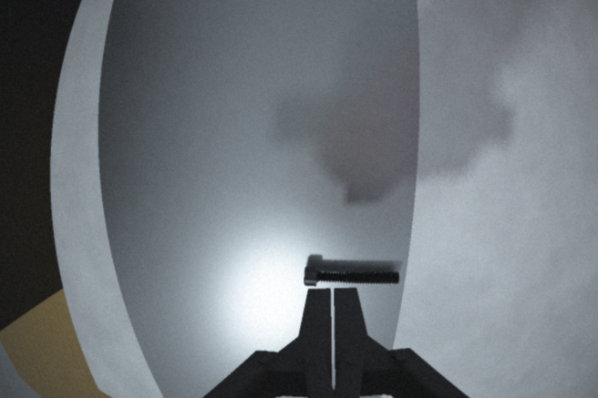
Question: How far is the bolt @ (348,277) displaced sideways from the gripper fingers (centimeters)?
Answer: 1.0 to the right

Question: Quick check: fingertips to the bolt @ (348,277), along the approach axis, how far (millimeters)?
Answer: 44

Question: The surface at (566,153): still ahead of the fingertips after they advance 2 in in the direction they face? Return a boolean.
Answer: True

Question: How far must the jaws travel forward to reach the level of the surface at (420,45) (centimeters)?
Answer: 8.8

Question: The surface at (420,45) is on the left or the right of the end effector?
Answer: right

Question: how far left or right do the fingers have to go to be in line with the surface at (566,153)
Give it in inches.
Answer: 6.9 to the right

